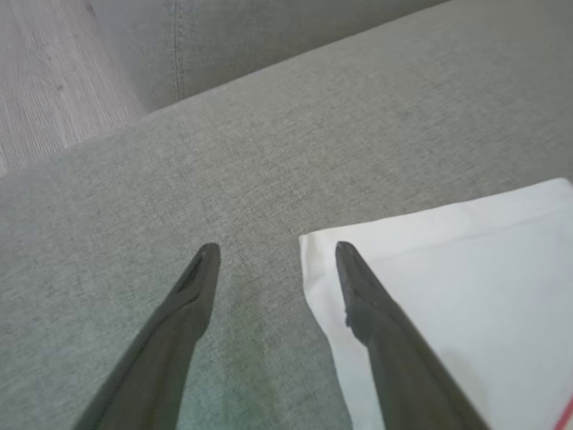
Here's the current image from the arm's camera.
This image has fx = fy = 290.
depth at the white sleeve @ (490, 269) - 12.2 cm
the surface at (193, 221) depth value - 12.3 cm
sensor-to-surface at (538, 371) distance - 11.3 cm
